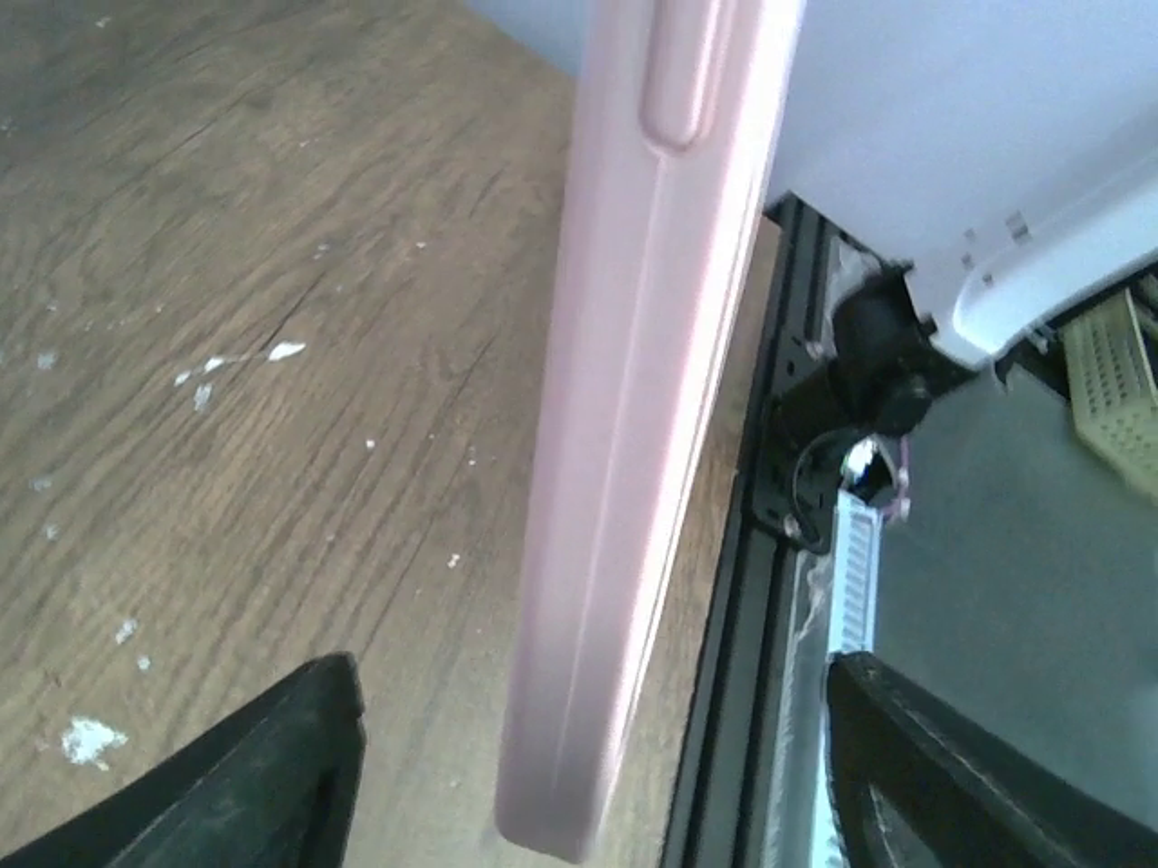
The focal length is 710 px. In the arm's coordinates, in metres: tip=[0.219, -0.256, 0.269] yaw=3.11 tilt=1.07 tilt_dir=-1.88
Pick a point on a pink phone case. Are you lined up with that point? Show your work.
Pink phone case: pixel (628, 234)
Where the gripper would land, going straight down: (308, 828)
Gap right in the picture ≈ -0.023 m (measured parallel to the ground, though from here the point appears right of the landing spot)
Gap up in the picture ≈ 0.025 m
Picture right, in the arm's axes = (cos(yaw), sin(yaw)) = (cos(3.11), sin(3.11)) = (-1.000, 0.032)
Picture up, in the arm's axes = (-sin(yaw), cos(yaw)) = (-0.032, -1.000)
Move = gap right × picture right + gap up × picture up = -0.023 × (-1.000, 0.032) + 0.025 × (-0.032, -1.000) = (0.022, -0.026) m
New position = tip + move = (0.219, -0.256) + (0.022, -0.026) = (0.241, -0.282) m
Length of the move = √(0.022² + (-0.026)²) = 0.034 m
Lined up (within 0.02 m)? 0.034 ≥ 0.02, so no
